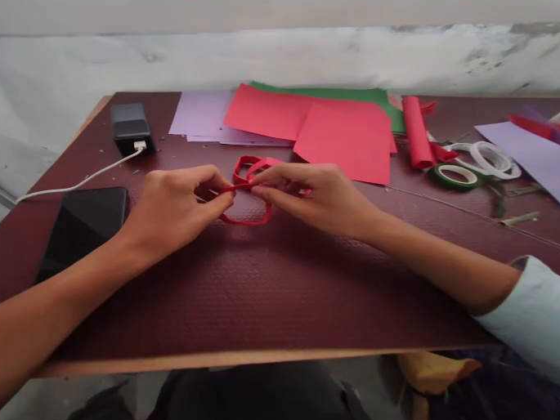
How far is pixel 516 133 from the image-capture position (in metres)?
0.521

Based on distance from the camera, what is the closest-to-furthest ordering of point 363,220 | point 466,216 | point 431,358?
1. point 363,220
2. point 466,216
3. point 431,358

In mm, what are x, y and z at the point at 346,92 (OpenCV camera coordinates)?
(153, -365, 584)

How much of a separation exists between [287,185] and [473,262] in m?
0.181

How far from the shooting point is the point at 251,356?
0.772ft

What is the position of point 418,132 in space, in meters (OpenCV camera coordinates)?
(0.230, -0.179, 0.462)

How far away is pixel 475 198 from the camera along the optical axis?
0.419 m

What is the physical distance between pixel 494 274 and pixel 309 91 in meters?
0.556

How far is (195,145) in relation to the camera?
0.396 meters

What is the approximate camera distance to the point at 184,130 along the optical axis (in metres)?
0.413

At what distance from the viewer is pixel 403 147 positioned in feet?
1.549

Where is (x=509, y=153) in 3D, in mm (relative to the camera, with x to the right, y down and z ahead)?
(374, -131, 489)

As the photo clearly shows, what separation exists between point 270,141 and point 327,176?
0.230 m

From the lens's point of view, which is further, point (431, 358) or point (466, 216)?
point (431, 358)

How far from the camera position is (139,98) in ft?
1.526

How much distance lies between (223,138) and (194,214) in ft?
0.860

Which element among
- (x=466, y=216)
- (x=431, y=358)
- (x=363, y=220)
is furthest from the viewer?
(x=431, y=358)

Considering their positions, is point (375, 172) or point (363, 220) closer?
point (363, 220)

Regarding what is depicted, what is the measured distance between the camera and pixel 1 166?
65.7 cm

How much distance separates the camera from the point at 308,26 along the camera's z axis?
0.456 m

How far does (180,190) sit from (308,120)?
0.349m

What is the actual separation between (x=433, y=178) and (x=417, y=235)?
0.234m
